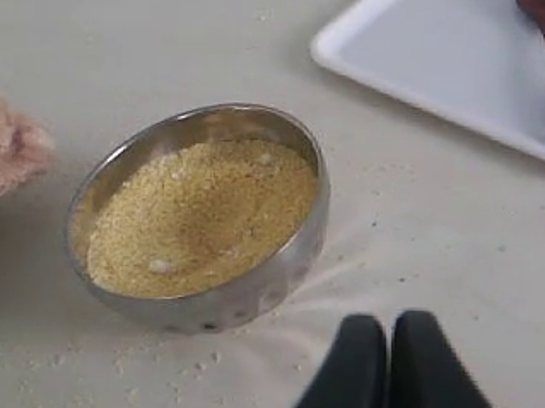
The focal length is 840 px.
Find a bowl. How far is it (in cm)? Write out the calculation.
Location: (262, 287)
Edges: (67, 251), (328, 193)
Apparent size = √((328 - 67)² + (251 - 193)²) = 267 px
Real size ≈ 13.5 cm
Depth = focal length × real size / apparent size = 840 × 13.5 / 267 = 42.5 cm
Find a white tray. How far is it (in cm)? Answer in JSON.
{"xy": [439, 40], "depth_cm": 59.8}
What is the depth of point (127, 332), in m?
0.464
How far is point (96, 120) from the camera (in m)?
0.607
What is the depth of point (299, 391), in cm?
41.7
